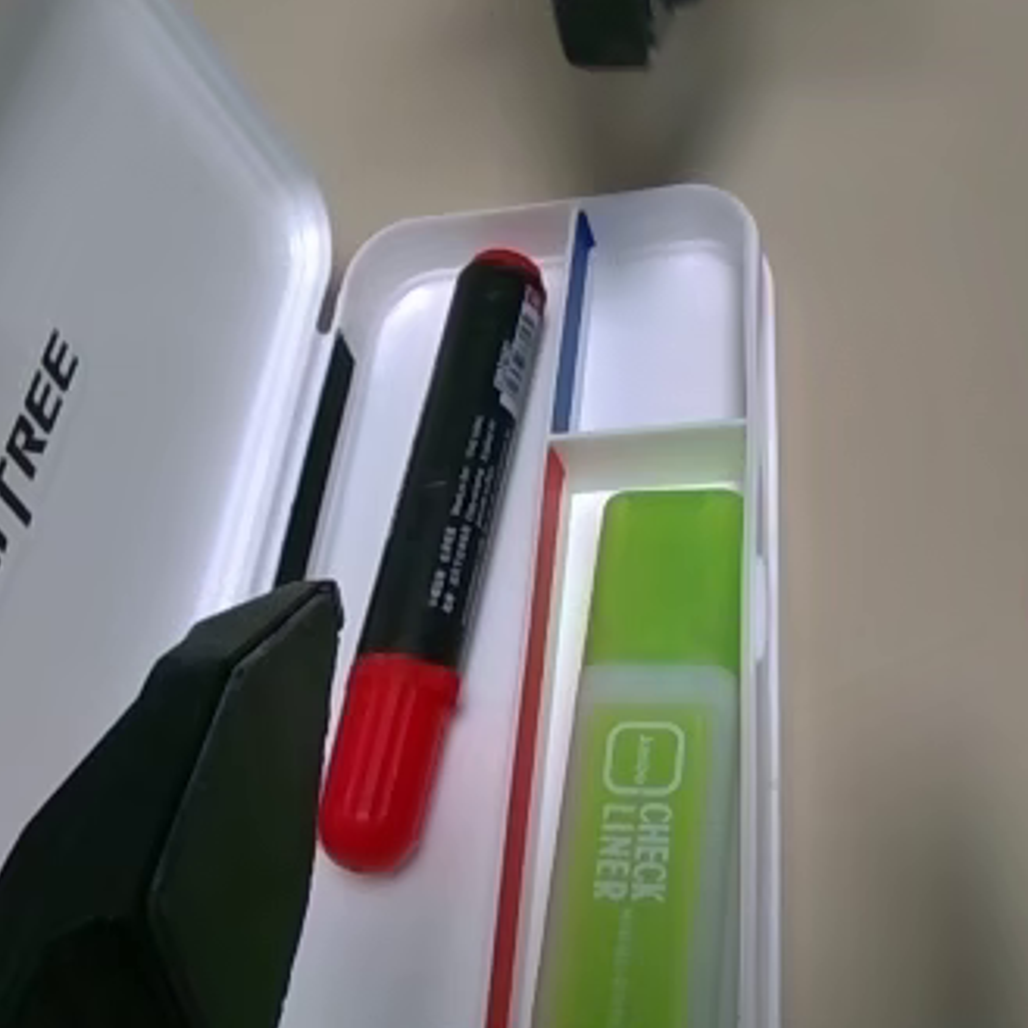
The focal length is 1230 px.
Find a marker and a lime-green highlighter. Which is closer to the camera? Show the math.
Marker: at (401, 688), depth: about 19.4 cm
Lime-green highlighter: at (645, 870), depth: about 17.2 cm
Comparison: 17.2 < 19.4
Closer: lime-green highlighter
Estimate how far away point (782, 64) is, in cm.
28.5
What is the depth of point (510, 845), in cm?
18.7
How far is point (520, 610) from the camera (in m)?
0.21
